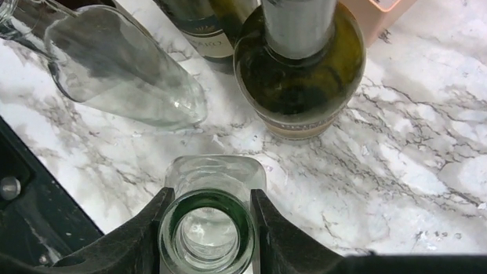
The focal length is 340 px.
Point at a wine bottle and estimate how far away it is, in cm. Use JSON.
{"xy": [300, 58], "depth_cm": 15.0}
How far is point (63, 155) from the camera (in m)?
0.423
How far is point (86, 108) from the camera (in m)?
0.421
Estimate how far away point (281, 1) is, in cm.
10.3
